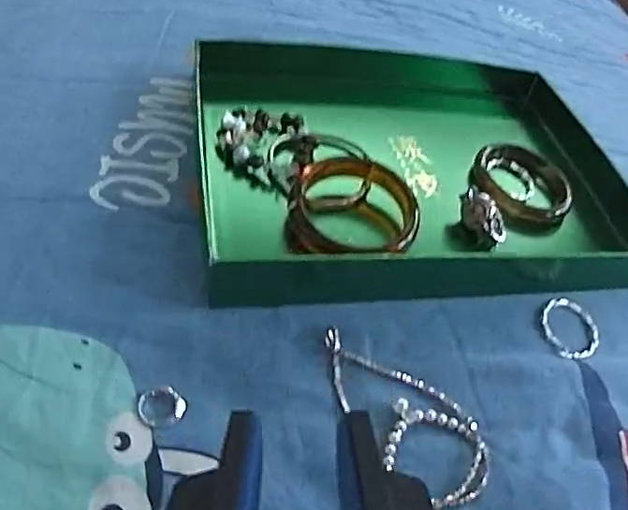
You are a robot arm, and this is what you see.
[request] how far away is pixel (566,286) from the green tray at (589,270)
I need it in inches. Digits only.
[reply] 0.7
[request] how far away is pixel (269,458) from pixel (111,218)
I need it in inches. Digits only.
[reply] 6.2
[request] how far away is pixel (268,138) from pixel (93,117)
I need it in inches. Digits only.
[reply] 4.8
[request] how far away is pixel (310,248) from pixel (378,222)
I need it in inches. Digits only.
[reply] 2.2
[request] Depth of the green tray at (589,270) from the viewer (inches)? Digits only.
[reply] 12.6
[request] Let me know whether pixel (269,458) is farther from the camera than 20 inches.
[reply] No
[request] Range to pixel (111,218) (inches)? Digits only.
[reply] 12.1
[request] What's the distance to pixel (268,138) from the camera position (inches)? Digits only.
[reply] 14.9
